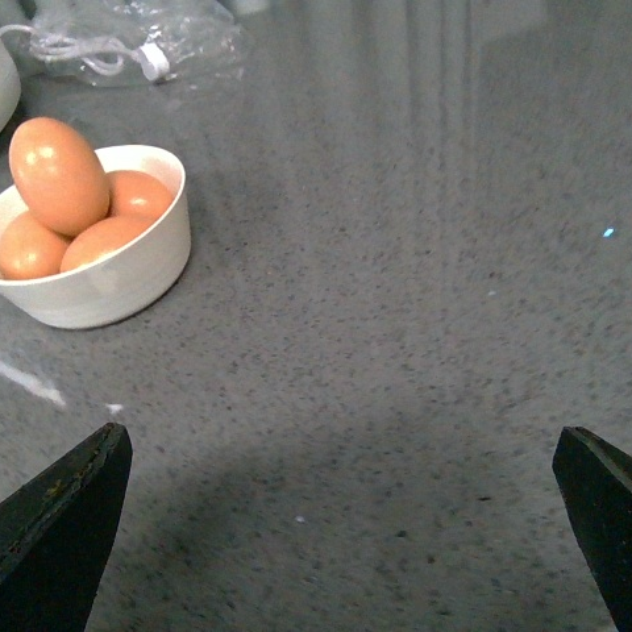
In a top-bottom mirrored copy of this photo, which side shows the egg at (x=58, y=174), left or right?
Left
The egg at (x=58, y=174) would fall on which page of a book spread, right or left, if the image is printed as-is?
Left
